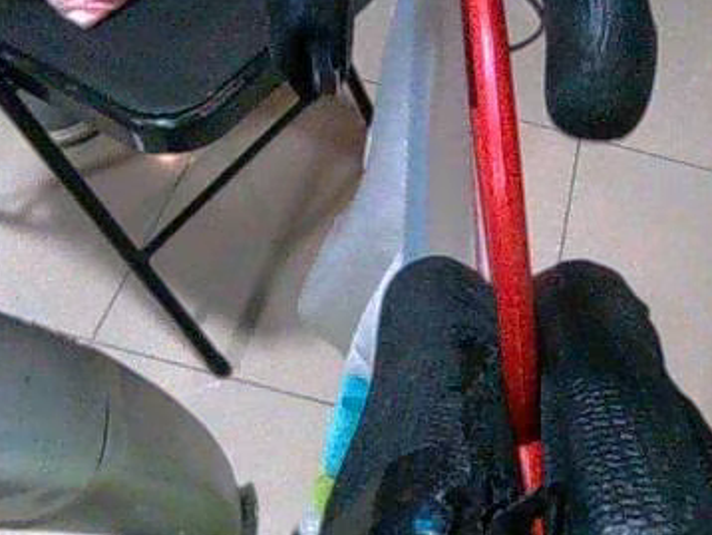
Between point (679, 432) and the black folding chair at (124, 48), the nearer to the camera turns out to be point (679, 432).
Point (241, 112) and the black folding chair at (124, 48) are 12.7 centimetres apart.
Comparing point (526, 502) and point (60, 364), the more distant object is point (60, 364).
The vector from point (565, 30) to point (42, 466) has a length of 34.2 centimetres.
